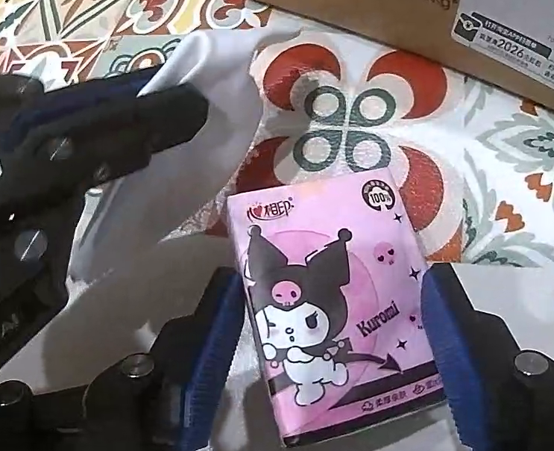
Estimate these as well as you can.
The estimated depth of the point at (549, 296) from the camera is 0.131 m.
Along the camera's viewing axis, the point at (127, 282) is 0.169 m out.
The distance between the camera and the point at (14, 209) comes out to 0.086 m.
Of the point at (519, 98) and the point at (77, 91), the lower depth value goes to the point at (77, 91).
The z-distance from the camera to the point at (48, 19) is 0.246 m.
